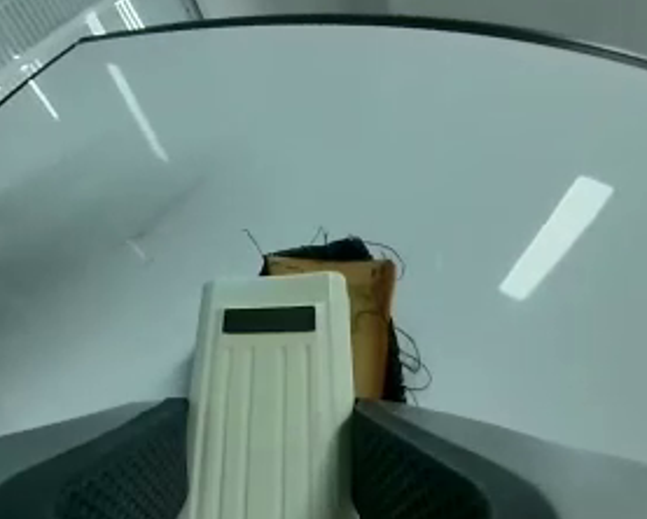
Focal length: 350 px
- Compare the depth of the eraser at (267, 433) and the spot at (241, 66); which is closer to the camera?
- That's the eraser at (267, 433).
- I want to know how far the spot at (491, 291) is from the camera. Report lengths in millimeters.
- The depth is 143 millimeters.
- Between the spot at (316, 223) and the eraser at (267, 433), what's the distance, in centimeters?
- Estimated: 10.6 centimeters.
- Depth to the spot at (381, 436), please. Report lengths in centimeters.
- 8.3 centimeters, roughly.
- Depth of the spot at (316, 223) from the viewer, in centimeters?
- Its depth is about 17.6 centimeters.
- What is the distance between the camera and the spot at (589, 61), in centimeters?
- Its depth is about 21.4 centimeters.
